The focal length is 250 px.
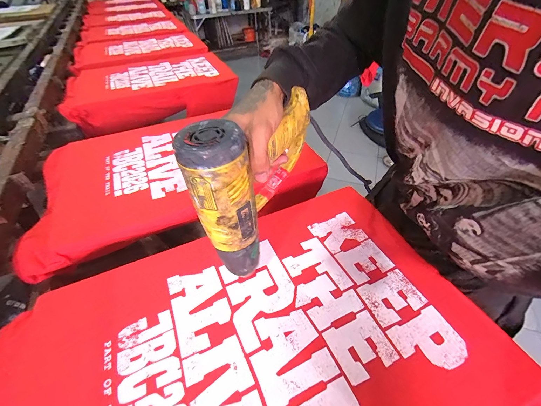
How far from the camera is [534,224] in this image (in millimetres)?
199

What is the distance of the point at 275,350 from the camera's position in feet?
1.119

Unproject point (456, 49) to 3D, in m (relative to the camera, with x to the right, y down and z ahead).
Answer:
(0.142, -0.117, 0.193)

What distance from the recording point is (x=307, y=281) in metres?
0.410

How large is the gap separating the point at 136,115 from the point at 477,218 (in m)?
1.068

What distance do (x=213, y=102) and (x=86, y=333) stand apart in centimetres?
93.2

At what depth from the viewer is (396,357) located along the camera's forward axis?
13.02 inches

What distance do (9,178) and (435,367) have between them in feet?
2.702

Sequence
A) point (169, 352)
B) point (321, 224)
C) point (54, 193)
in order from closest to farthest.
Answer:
point (169, 352), point (321, 224), point (54, 193)

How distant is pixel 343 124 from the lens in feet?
7.458

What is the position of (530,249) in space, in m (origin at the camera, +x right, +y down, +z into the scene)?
(0.221, 0.039, 0.215)

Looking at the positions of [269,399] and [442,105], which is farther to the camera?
[269,399]

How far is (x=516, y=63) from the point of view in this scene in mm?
158

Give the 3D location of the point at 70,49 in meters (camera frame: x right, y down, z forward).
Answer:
(-1.040, -0.798, 1.315)

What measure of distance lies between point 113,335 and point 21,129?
0.658 meters

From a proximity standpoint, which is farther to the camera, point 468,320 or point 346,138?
point 346,138

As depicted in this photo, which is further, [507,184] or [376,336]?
[376,336]

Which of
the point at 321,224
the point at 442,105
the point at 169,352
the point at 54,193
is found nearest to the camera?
the point at 442,105

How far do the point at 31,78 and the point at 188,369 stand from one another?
1.248m

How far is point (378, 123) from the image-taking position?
7.115ft

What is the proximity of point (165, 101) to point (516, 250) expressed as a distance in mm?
1078

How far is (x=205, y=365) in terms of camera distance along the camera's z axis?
329mm

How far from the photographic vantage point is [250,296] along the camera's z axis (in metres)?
0.394
